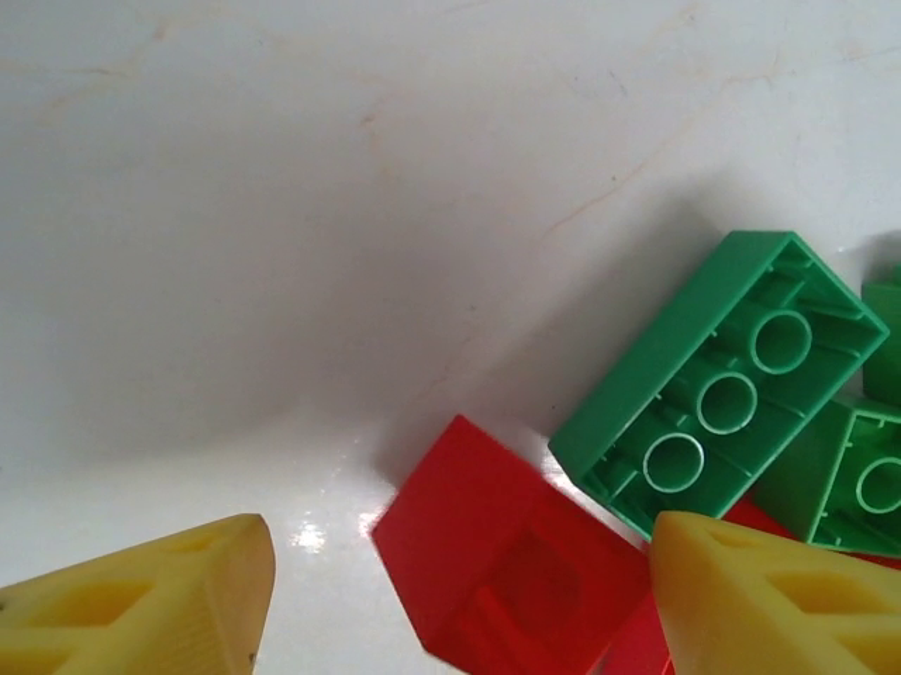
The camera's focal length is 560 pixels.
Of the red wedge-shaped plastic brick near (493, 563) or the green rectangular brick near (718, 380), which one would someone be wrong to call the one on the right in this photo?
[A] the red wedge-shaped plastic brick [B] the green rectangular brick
A
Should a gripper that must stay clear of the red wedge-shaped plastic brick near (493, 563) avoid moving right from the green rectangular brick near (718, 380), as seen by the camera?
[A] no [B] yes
A
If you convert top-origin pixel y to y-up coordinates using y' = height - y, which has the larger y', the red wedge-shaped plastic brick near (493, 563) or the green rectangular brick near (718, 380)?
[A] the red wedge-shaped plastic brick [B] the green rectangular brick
B
